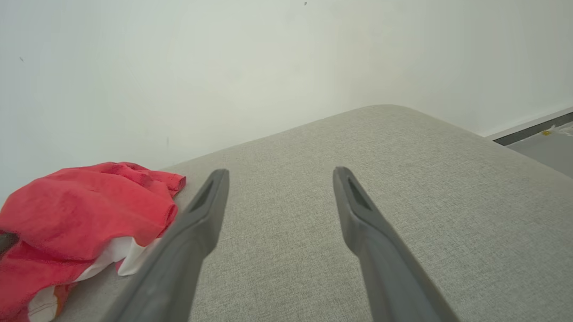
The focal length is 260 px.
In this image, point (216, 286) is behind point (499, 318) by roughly 64 mm.
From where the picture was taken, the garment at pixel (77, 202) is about 232 mm away.
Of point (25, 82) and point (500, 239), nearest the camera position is point (500, 239).
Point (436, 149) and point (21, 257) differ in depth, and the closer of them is point (21, 257).
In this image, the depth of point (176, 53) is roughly 555 mm.
